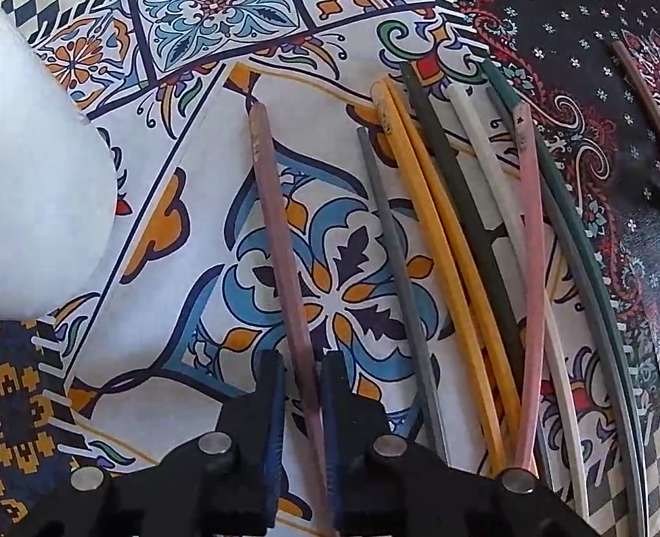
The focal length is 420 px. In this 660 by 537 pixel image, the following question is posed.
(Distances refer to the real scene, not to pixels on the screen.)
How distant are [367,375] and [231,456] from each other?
0.206 feet

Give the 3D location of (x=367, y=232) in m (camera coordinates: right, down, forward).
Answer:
(0.012, -0.012, 0.136)

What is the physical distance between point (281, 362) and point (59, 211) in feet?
0.250

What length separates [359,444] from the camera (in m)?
0.080

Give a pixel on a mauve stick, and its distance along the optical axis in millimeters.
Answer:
(277, 231), 131 millimeters

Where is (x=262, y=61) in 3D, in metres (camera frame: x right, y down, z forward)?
(-0.025, -0.080, 0.145)

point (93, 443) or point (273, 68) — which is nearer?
point (93, 443)

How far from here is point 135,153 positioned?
0.444 feet

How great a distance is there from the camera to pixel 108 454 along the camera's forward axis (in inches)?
4.58

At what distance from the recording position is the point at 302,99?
0.143 meters

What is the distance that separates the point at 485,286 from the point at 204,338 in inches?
3.67

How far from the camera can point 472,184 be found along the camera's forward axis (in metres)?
0.142

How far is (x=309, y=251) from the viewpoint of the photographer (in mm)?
133

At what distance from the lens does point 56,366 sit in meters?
0.120

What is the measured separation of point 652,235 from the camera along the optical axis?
0.146 m

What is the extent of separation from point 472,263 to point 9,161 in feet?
0.443
